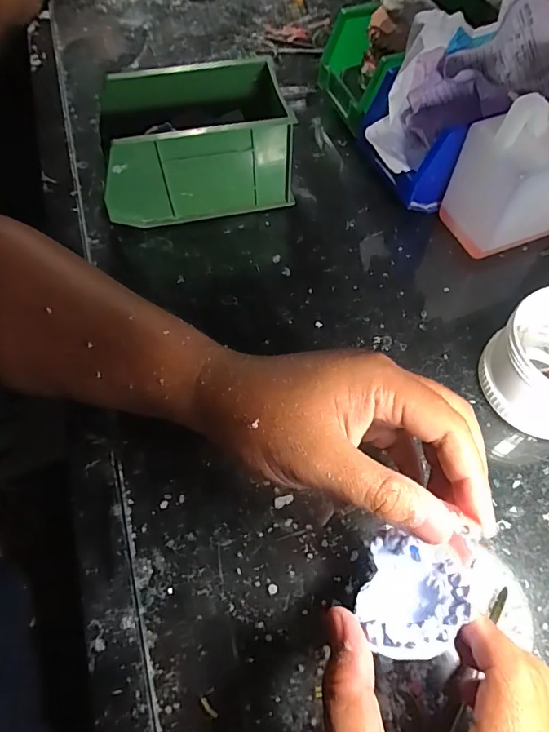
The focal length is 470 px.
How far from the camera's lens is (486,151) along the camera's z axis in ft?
1.21

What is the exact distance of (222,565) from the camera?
0.968ft

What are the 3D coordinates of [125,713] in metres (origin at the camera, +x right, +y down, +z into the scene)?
(-0.083, 0.194, 0.259)

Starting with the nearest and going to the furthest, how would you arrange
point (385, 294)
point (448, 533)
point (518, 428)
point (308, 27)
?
point (448, 533), point (518, 428), point (385, 294), point (308, 27)

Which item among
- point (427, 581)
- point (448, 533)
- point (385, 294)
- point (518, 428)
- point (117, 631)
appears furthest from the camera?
point (385, 294)

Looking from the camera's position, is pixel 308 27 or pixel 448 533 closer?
pixel 448 533

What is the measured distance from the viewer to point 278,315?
0.39 metres

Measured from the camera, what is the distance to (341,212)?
447 millimetres

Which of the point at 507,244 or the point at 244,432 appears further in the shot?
the point at 507,244

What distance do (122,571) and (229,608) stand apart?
7.2 centimetres

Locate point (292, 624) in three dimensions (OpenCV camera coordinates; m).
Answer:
(0.011, 0.156, 0.277)

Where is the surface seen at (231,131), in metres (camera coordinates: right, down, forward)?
(-0.034, -0.187, 0.381)

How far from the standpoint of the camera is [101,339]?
0.28m

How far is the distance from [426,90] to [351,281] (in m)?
0.19

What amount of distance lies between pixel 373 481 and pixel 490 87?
1.281 ft

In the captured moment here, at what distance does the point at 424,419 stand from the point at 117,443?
22.0cm

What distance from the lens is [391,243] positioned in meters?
0.43

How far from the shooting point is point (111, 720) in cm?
25.7

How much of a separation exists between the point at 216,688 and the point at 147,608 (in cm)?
6.1

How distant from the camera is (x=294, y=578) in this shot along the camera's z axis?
290mm

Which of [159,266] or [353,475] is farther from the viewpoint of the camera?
[159,266]

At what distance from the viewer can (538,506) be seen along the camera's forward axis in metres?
0.31

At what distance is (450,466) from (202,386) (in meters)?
0.13
